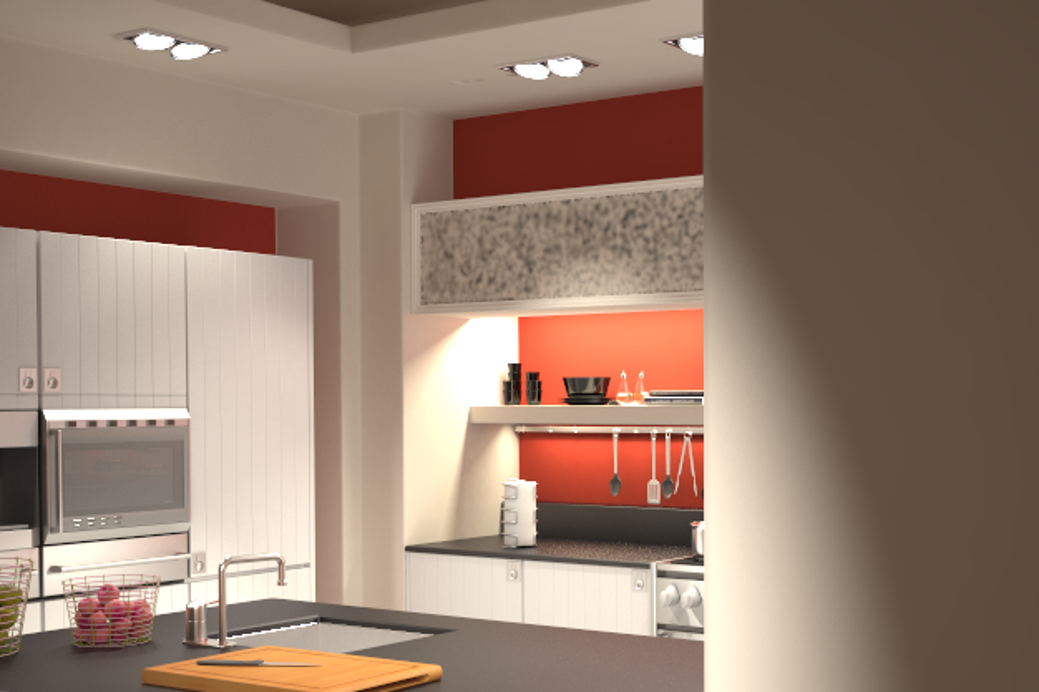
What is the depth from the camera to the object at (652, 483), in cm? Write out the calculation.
Edge pixels: (654, 429), (654, 506)
Physical size parallel to the image plane ~ 36.6 cm
Apparent size = 506 - 429 = 77 px
Focal length ~ 1470 px
Depth = focal length * physical size / apparent size = 1470 * 36.6 / 77 = 698.7 cm
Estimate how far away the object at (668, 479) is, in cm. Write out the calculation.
Edge pixels: (668, 430), (668, 498)
Physical size parallel to the image plane ~ 31.5 cm
Apparent size = 498 - 430 = 68 px
Depth = focal length * physical size / apparent size = 1470 * 31.5 / 68 = 681.0 cm
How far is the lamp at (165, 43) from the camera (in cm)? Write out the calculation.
Edge pixels: (120, 37), (222, 52)
Physical size parallel to the image plane ~ 38.3 cm
Apparent size = sqrt((222 - 120)**2 + (52 - 37)**2) = 103 px
Depth = focal length * physical size / apparent size = 1470 * 38.3 / 103 = 546.6 cm
